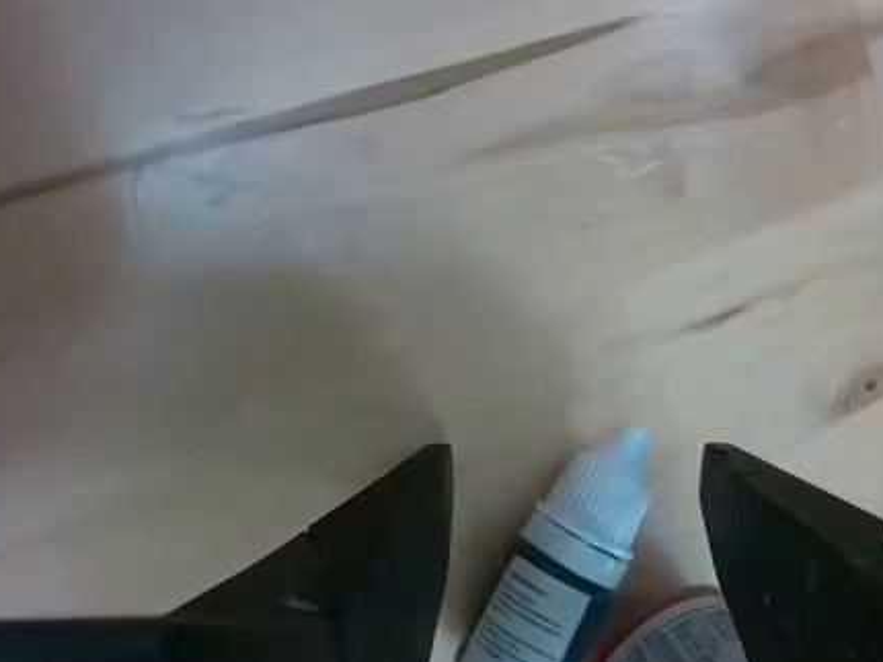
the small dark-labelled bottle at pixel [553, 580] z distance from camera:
10.3 centimeters
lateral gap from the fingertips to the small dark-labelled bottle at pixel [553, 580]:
0.7 centimeters left
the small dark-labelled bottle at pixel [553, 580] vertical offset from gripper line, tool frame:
1.1 centimeters down
